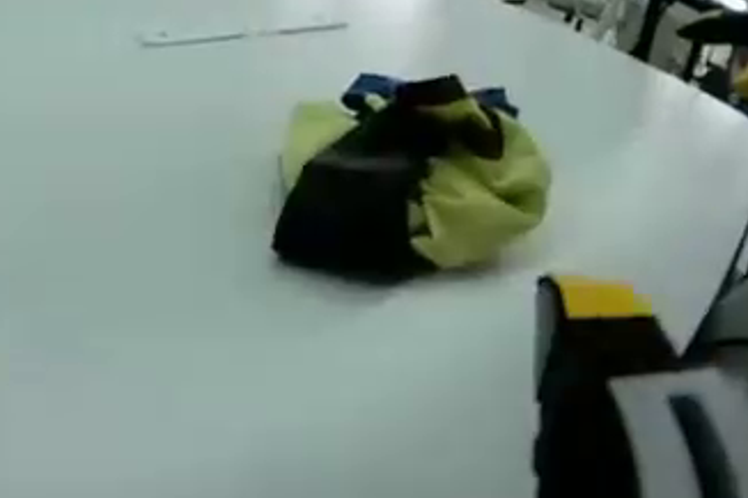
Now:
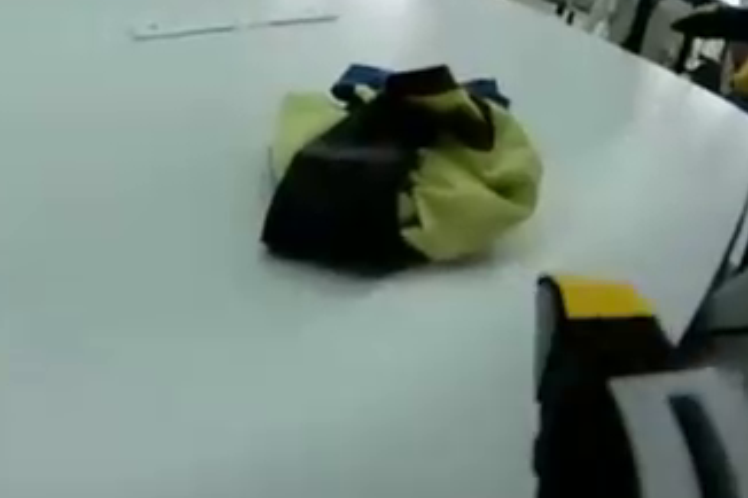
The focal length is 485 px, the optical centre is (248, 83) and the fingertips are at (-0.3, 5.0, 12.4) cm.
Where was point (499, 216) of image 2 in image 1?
[507, 224]
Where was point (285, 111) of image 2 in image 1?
[295, 120]
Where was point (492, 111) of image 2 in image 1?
[501, 120]
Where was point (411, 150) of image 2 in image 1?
[421, 159]
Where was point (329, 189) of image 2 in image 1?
[338, 197]
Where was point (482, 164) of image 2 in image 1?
[492, 173]
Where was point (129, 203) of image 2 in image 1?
[139, 209]
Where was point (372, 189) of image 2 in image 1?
[382, 197]
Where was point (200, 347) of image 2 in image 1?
[210, 355]
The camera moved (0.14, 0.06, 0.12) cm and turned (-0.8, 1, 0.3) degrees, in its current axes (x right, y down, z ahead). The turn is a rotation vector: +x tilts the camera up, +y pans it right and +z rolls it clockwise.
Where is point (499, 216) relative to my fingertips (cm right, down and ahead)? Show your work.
Same point in image 1: (507, 224)
Lens distortion: too large to triangulate
Depth by eye ~ 25.3 cm
Right of the camera ~ 14.9 cm
Down from the camera ~ 7.9 cm
Offset = (right, down, depth) - fingertips = (14.9, 7.9, 25.3) - (-0.3, 5.0, 12.4) = (15.2, 2.9, 12.9) cm
Between the fingers? no
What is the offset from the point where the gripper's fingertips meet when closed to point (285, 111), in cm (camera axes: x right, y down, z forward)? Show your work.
Same point in image 1: (295, 120)
Lens distortion: small
With the camera's turn undone = (295, 120) rotated by (0.8, -1, -0.3) degrees = (287, 113)
Disparity in x = 287 - 285 = 2 px, too small to triangulate
Depth by eye ~ 35.3 cm
Right of the camera = (x - centre x) * depth / focal length = (285 - 248) * 35.3 / 485 = 2.7 cm
Down from the camera = (y - centre y) * depth / focal length = (111 - 83) * 35.3 / 485 = 2.0 cm
Offset = (right, down, depth) - fingertips = (2.7, 2.0, 35.3) - (-0.3, 5.0, 12.4) = (3.0, -3.0, 22.9) cm
Between the fingers? no
